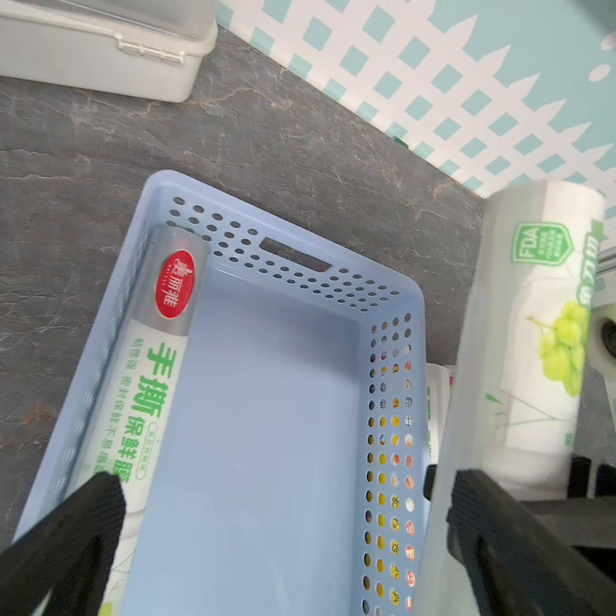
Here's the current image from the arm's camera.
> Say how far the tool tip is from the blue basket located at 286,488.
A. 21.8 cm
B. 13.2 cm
A. 21.8 cm
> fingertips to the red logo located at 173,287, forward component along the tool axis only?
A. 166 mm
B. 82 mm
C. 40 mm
A. 166 mm
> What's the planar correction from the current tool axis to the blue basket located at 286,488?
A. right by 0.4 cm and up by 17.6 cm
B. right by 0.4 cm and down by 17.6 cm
B. right by 0.4 cm and down by 17.6 cm
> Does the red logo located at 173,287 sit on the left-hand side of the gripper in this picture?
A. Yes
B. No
A. Yes
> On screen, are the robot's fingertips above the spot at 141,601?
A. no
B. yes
B. yes
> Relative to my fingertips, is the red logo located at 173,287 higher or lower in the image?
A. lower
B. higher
B. higher
